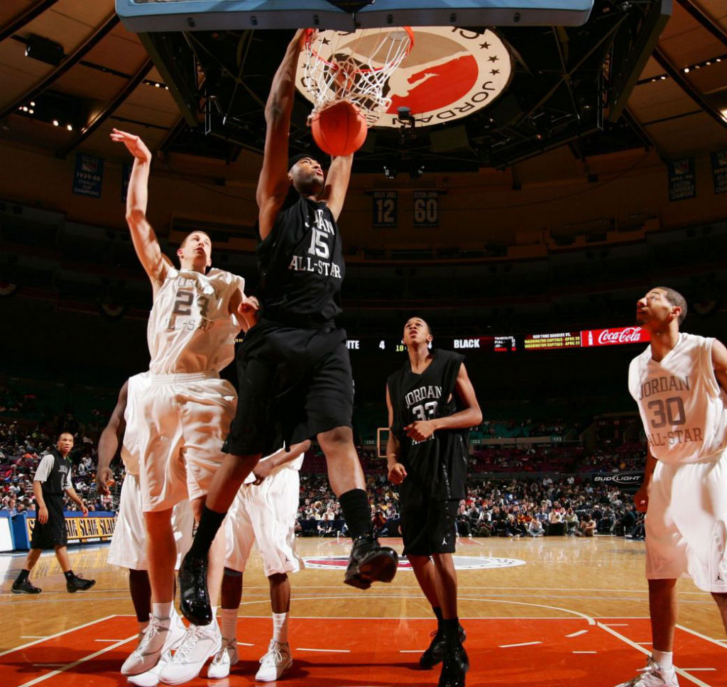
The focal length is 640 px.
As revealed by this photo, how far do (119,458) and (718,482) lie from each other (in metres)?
25.3

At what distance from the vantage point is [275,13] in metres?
3.27

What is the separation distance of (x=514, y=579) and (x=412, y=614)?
336 centimetres

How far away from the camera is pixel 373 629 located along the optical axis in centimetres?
511

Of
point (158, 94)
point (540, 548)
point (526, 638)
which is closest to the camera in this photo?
point (526, 638)

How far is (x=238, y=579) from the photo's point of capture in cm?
422

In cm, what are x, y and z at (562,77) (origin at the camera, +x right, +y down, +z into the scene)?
(363, -485, 1175)

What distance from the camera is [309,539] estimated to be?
1945 centimetres

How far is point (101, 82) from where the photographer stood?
1912 centimetres

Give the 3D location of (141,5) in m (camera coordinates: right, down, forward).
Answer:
(-1.16, -1.77, 3.38)

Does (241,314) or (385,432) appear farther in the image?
(385,432)

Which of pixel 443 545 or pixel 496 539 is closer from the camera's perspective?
pixel 443 545

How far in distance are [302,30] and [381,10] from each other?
0.42 m

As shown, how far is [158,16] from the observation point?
132 inches

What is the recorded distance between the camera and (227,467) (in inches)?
119

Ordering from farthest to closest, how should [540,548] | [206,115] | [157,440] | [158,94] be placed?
[158,94]
[540,548]
[206,115]
[157,440]

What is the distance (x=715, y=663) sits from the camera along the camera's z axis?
393 centimetres

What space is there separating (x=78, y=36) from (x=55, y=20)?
751 millimetres

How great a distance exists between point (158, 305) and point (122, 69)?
55.6 feet

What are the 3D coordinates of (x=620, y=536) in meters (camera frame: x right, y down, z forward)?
(7.95, 5.97, 19.97)

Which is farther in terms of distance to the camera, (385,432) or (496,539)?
(385,432)

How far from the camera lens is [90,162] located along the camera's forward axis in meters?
24.0

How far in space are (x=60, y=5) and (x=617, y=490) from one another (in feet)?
73.8
